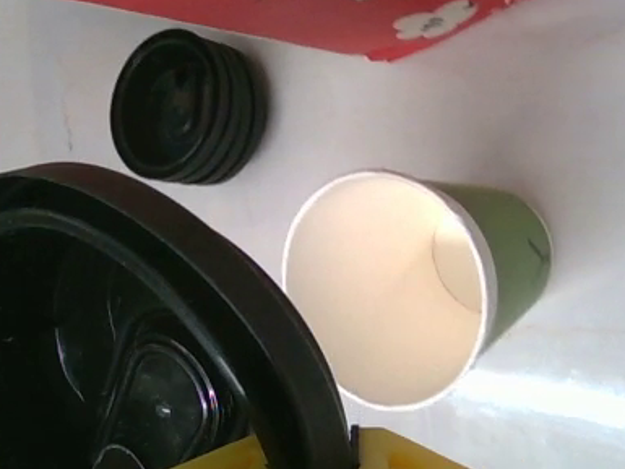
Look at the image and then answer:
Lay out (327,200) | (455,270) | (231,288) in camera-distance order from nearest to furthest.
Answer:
1. (231,288)
2. (327,200)
3. (455,270)

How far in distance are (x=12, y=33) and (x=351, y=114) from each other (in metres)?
0.394

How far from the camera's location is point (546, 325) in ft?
0.999

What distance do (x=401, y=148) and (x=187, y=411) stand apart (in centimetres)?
26.0

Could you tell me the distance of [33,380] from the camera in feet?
0.408

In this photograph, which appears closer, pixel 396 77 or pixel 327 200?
pixel 327 200

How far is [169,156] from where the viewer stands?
38.9 cm

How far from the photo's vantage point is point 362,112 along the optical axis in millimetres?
356

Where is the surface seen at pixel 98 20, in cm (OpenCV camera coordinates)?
(-16.9, -16.9, 50.1)

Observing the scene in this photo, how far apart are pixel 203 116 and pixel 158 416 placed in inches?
11.24

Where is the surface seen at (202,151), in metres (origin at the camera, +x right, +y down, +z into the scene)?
(-0.062, -0.047, 0.361)

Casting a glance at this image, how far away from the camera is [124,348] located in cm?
11.1

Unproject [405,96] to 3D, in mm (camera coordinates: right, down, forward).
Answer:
(49, -73, 338)

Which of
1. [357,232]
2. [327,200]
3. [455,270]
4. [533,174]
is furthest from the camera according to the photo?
[455,270]

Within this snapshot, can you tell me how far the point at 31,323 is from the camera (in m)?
0.119

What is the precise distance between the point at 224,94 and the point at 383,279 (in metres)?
0.141

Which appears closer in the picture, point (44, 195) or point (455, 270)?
point (44, 195)

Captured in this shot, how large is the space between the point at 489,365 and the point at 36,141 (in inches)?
17.80

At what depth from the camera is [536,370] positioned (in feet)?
1.016

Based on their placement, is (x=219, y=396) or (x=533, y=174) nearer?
(x=219, y=396)

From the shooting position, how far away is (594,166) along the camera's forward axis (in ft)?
0.928

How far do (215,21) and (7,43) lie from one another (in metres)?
0.454

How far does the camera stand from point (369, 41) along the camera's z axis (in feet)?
0.918
